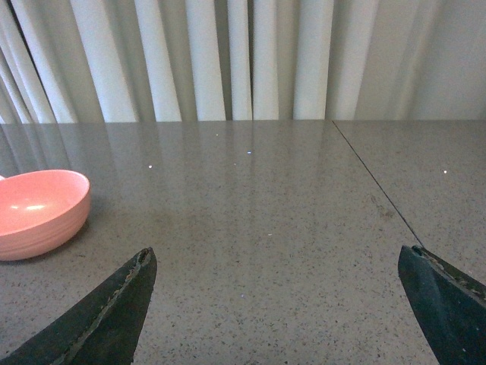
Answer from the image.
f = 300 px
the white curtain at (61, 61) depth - 67.9 cm
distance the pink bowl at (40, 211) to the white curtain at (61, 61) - 45.7 cm
